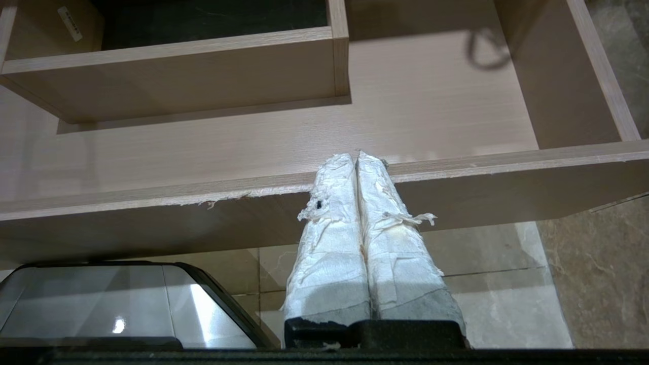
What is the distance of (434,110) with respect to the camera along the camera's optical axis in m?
0.463

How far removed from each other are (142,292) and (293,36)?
372 millimetres

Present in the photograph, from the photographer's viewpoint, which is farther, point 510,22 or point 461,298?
point 461,298

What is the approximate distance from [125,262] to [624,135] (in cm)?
58.9

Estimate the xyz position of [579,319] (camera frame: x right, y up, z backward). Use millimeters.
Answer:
(444, -234, -564)

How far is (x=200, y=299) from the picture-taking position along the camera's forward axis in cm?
41.7

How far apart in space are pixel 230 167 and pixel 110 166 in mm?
176

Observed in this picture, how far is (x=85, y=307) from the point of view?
41.6 cm

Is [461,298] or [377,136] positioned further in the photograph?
[461,298]

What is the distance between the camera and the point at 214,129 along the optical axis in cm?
47.3

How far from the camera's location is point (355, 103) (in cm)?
47.4

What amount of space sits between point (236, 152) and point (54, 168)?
0.877 ft

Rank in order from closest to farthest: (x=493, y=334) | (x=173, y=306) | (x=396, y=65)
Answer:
(x=173, y=306)
(x=396, y=65)
(x=493, y=334)

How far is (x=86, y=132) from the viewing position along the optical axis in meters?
0.483

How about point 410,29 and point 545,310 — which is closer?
point 410,29

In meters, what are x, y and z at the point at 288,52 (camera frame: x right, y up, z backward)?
(-0.043, 0.156, -0.382)

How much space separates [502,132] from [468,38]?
0.534ft

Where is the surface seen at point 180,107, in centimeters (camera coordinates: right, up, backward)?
(-20.9, 11.2, -46.8)

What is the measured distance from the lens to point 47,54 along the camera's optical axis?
44.2cm

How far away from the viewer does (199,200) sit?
0.216 metres

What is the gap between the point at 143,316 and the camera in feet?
1.349

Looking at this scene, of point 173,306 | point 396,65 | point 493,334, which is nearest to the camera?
point 173,306

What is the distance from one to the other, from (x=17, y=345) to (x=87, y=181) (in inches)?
8.56
